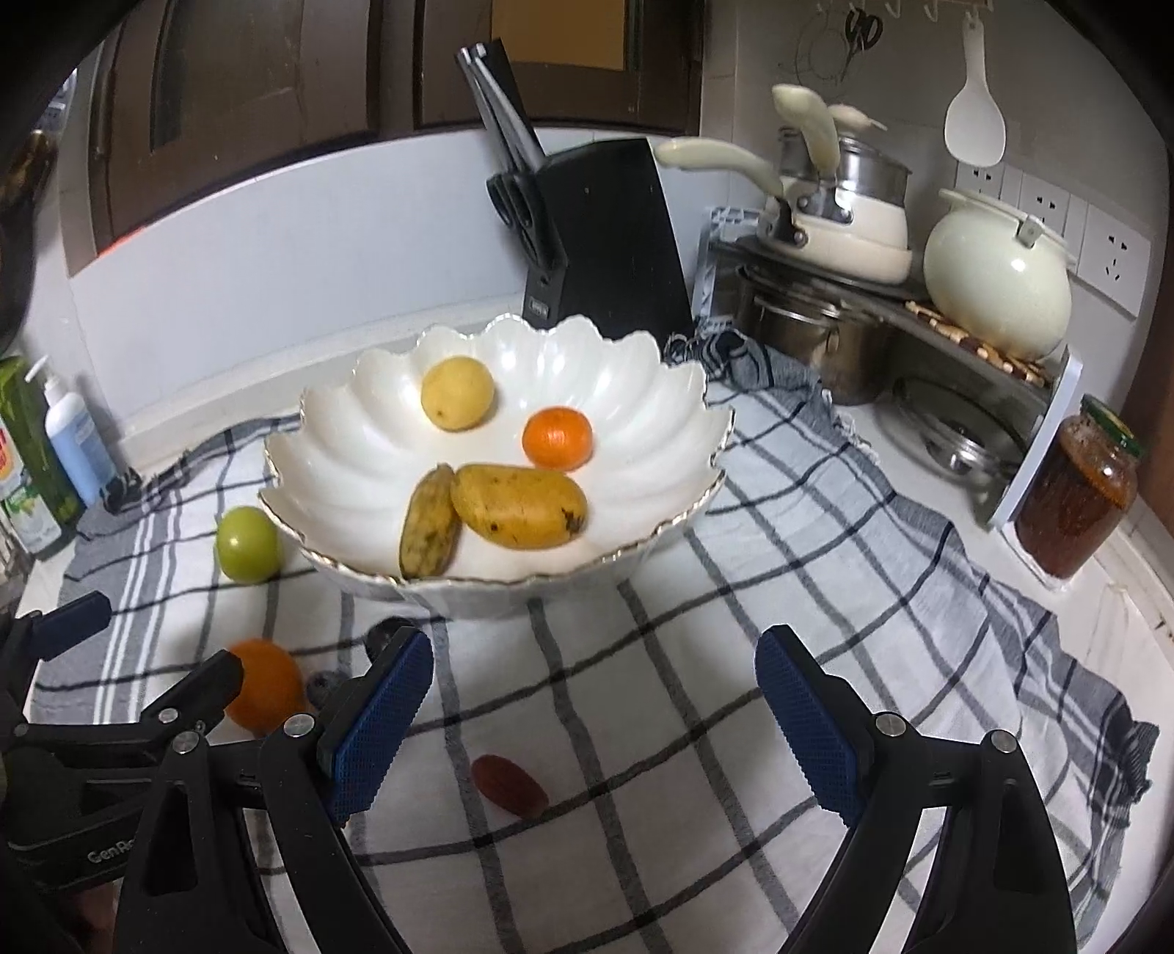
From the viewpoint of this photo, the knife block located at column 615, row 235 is 33.2 centimeters away.
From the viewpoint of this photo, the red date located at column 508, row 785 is 15.1 centimeters away.
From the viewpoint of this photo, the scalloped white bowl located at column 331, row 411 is 28.6 centimeters away.
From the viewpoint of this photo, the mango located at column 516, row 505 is 23.1 centimeters away.
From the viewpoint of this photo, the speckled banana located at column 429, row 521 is 23.1 centimeters away.
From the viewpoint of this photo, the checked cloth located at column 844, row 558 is 25.7 centimeters away.
